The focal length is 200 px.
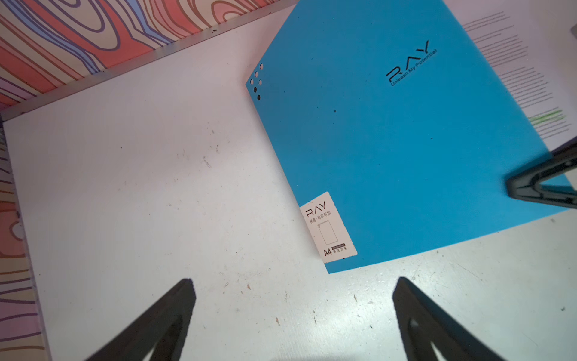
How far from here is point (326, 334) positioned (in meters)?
0.300

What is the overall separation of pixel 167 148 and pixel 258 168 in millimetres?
160

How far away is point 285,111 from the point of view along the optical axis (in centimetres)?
29.6

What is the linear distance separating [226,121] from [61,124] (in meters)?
0.291

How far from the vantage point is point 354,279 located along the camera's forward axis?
0.311 metres

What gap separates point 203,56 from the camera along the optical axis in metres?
0.371

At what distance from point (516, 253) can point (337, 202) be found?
0.311 m

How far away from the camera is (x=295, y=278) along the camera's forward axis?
31.1cm

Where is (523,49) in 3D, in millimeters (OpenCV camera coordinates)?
(427, -219, 369)

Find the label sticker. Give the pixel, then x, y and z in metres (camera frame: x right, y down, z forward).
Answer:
(328, 228), at (0.052, 0.064, 0.275)

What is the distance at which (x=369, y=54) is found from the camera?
212mm

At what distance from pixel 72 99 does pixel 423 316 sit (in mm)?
553

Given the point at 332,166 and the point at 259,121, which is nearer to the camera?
the point at 332,166

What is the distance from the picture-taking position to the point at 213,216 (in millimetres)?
326

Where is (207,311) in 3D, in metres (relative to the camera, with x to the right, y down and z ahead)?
(-0.125, 0.189, 0.305)

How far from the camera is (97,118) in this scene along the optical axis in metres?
0.354

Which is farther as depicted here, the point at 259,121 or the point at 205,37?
the point at 205,37
